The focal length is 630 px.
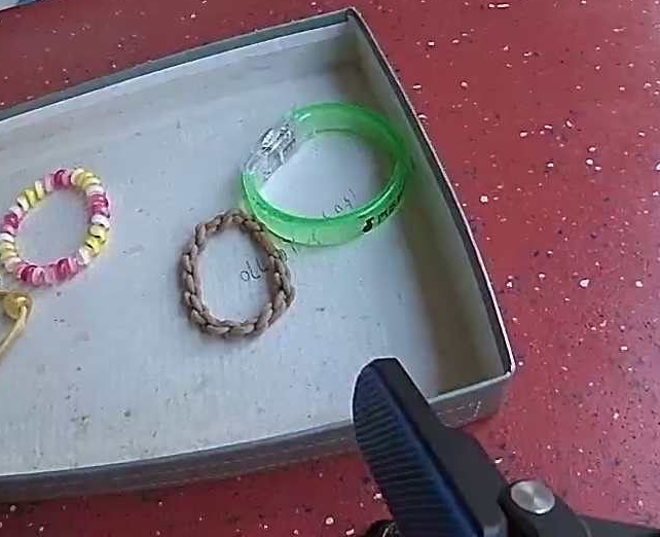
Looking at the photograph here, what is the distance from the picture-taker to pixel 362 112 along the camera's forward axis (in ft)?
0.958

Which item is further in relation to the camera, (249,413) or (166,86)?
(166,86)

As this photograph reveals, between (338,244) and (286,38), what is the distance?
120mm

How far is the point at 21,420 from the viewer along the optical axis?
0.237 metres

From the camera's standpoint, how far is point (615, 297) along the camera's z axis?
0.794ft

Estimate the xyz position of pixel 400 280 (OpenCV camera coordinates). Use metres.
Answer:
(0.029, 0.005, 0.256)

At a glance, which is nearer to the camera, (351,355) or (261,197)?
(351,355)

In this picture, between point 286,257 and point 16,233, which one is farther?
point 16,233

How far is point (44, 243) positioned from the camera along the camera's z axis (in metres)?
0.289

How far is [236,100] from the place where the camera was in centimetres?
32.8

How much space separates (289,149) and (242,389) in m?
0.119

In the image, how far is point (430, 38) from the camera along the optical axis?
34.3 centimetres

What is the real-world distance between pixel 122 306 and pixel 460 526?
0.702 feet

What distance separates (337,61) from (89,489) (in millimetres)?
243

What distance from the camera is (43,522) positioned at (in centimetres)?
21.5

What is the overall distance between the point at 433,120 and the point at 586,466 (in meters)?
0.178

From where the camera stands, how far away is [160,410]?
0.236 metres

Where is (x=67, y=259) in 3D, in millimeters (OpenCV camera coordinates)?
(-119, -3, 271)

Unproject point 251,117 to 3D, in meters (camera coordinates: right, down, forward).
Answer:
(-0.039, -0.077, 0.319)

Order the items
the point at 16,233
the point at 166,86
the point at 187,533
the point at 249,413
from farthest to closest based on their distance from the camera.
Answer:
the point at 166,86 → the point at 16,233 → the point at 249,413 → the point at 187,533

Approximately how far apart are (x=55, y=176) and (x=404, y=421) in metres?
0.267

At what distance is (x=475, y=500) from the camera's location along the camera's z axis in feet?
0.272

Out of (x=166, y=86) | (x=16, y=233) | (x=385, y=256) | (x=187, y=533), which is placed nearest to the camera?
(x=187, y=533)
